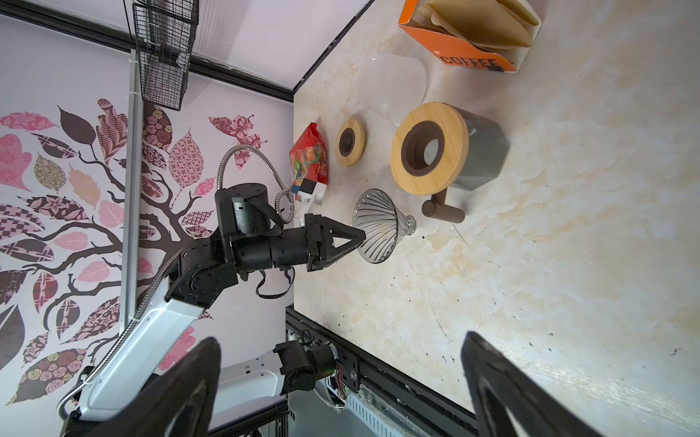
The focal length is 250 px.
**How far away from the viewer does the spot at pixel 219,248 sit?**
The spot at pixel 219,248 lies at roughly 36.1 cm from the camera.

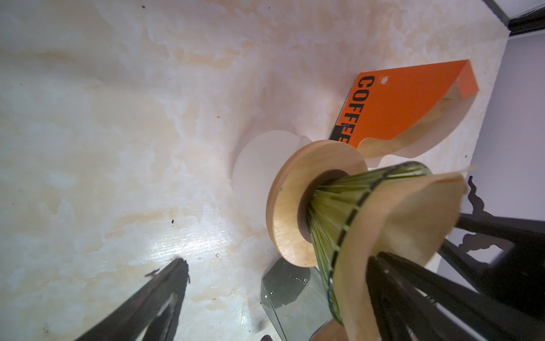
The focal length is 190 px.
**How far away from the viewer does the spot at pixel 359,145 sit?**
The spot at pixel 359,145 lies at roughly 23.4 cm from the camera.

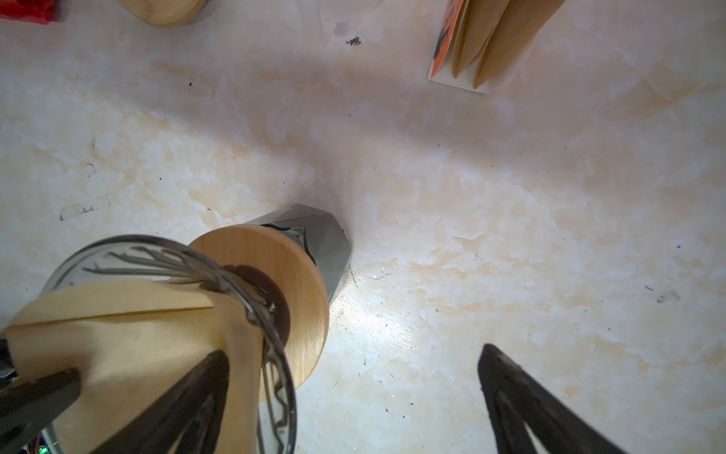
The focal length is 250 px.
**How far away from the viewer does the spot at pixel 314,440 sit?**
The spot at pixel 314,440 lies at roughly 27.1 cm from the camera.

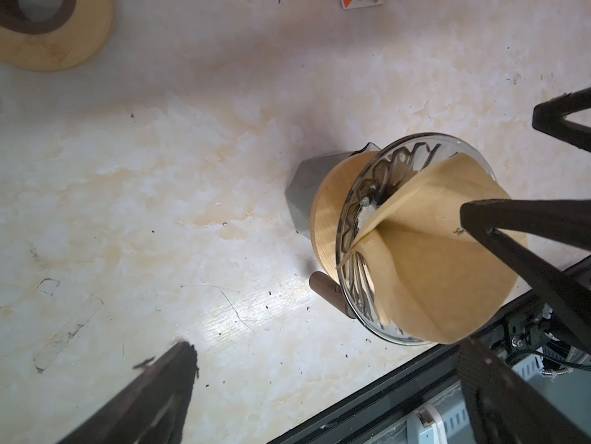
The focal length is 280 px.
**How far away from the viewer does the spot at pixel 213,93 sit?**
The spot at pixel 213,93 lies at roughly 26.2 cm from the camera.

